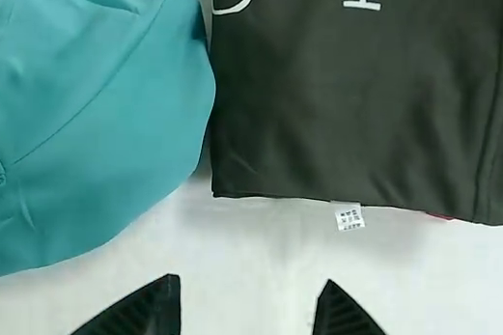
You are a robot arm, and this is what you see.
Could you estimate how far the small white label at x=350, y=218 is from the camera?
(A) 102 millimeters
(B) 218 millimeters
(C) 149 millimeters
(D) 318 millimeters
(B) 218 millimeters
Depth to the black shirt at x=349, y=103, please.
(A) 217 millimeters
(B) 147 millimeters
(A) 217 millimeters
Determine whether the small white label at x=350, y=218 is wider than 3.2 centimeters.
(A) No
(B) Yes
(A) No
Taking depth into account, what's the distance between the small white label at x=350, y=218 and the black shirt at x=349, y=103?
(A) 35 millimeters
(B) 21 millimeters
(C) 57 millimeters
(C) 57 millimeters
